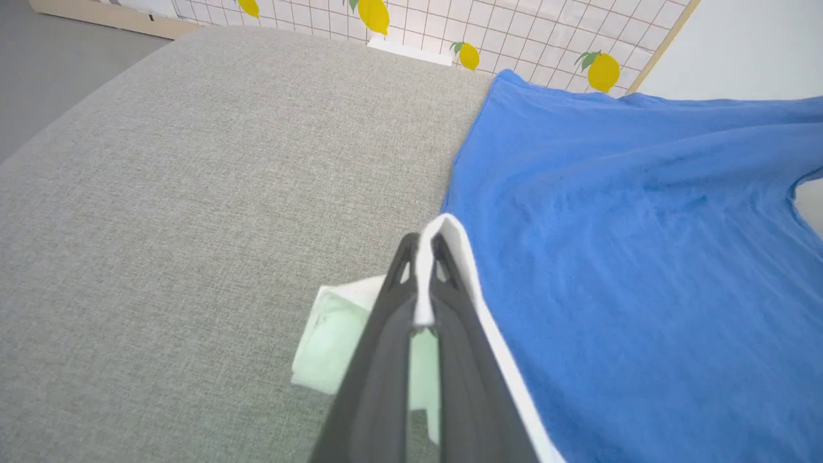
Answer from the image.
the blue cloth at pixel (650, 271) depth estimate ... 0.200 m
